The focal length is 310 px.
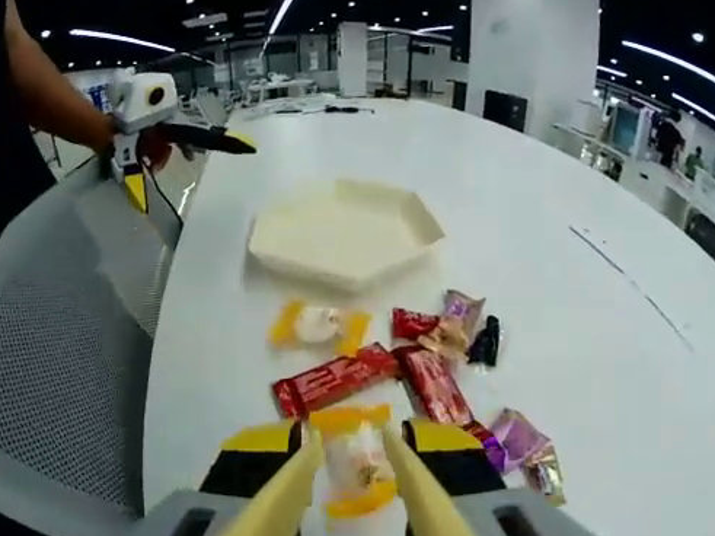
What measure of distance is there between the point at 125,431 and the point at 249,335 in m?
0.138

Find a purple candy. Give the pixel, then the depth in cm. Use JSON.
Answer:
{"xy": [516, 440], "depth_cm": 15.1}

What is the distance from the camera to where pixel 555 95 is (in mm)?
2134

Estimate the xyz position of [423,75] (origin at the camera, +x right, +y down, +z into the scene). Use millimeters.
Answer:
(1288, -3831, 5098)

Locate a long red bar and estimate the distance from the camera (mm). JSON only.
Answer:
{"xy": [334, 380], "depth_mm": 194}

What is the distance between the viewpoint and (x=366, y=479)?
0.138 meters

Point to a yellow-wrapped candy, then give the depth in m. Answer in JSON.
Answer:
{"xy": [358, 468], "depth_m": 0.144}

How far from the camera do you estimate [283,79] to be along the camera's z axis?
497.4cm

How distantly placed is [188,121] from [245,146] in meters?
0.090

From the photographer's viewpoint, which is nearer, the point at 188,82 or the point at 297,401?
the point at 297,401

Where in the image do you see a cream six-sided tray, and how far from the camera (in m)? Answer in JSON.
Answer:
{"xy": [344, 233], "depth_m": 0.359}

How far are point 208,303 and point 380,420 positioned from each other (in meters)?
0.194

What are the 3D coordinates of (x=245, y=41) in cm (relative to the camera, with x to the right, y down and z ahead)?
(-225.2, -470.4, 471.6)

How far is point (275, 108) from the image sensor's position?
124.5 centimetres

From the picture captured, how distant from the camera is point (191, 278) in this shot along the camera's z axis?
297 mm

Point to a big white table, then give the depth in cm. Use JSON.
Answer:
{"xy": [591, 359], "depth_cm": 21.4}

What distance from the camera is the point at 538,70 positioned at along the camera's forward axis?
199.2 centimetres

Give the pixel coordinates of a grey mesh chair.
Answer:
(38, 373)

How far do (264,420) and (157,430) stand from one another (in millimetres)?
83

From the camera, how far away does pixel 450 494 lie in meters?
0.057

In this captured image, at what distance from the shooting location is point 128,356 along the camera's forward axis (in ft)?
0.720

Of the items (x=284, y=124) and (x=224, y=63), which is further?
(x=224, y=63)

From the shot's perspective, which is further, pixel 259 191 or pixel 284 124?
pixel 284 124
